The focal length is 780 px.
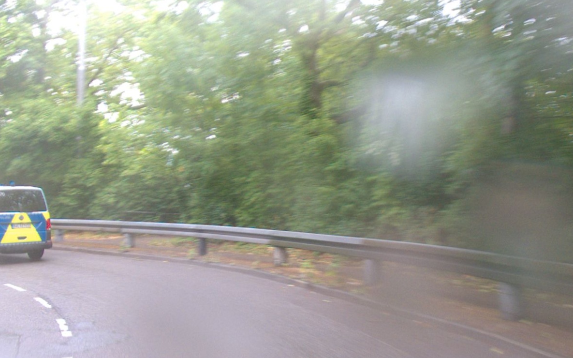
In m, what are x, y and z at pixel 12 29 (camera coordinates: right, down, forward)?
(-10.23, -5.34, 30.30)

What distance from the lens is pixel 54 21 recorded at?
36.3 m

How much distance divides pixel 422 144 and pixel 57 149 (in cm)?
1821

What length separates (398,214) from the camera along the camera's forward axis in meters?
16.3

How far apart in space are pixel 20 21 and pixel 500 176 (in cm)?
2247

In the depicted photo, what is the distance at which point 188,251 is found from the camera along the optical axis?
20.8 meters

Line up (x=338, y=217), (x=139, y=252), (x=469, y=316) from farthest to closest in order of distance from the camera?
(x=139, y=252)
(x=338, y=217)
(x=469, y=316)

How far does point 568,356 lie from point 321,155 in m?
12.9

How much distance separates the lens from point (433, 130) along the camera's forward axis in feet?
49.7

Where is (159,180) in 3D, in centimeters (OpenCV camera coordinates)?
(-478, 5, 2999)

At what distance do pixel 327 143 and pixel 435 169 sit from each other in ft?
12.5

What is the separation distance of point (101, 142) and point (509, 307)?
22.6 metres

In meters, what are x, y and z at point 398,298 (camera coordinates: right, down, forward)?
(1.58, 1.61, 10.90)

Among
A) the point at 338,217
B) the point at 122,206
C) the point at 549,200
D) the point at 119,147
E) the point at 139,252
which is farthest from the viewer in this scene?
the point at 122,206

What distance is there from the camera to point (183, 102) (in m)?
23.2

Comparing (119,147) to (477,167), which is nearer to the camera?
(477,167)

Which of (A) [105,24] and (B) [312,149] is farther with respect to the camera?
(A) [105,24]

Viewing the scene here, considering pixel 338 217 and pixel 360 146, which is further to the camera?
pixel 338 217

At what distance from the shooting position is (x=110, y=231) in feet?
94.9

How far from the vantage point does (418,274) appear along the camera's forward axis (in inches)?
565

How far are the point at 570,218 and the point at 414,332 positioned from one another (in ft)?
13.9

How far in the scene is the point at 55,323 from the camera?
10613mm

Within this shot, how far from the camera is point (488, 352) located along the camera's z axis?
7433 mm
